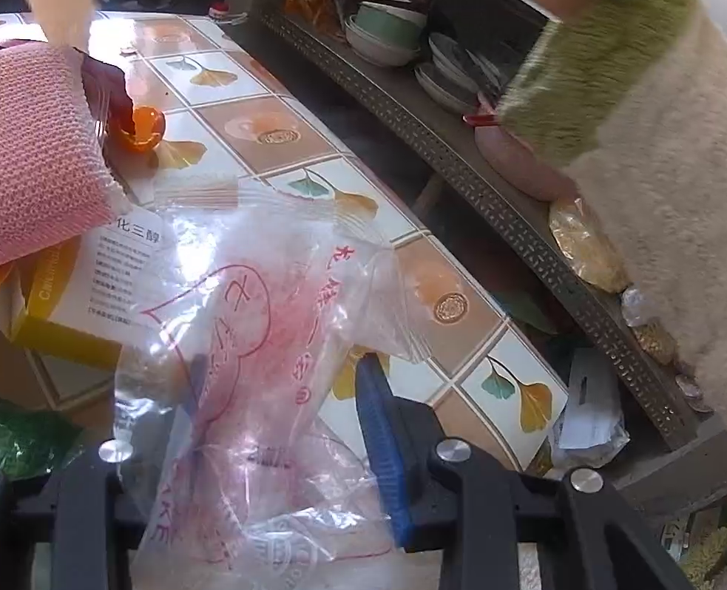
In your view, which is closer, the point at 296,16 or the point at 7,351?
the point at 7,351

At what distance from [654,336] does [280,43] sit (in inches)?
43.38

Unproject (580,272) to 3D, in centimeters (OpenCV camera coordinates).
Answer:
(36.4, -3.0, 69.5)

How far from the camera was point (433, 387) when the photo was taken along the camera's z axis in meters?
0.27

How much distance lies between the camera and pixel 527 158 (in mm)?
729

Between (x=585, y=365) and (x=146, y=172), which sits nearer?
(x=146, y=172)

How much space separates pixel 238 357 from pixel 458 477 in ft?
0.19

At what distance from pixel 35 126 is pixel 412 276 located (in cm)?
26.2

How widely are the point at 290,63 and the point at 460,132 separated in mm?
612

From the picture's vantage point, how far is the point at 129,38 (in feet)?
1.25

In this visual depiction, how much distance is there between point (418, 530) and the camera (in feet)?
0.23

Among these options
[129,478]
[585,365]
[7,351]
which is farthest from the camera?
[585,365]

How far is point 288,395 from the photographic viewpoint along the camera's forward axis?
4.09 inches

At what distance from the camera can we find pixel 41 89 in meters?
0.12

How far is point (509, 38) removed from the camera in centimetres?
100.9

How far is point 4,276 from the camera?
0.11 metres

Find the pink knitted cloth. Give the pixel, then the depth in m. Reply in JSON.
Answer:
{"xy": [1, 168], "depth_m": 0.098}

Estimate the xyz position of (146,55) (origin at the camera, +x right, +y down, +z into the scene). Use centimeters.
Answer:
(-21.0, -23.9, 37.0)
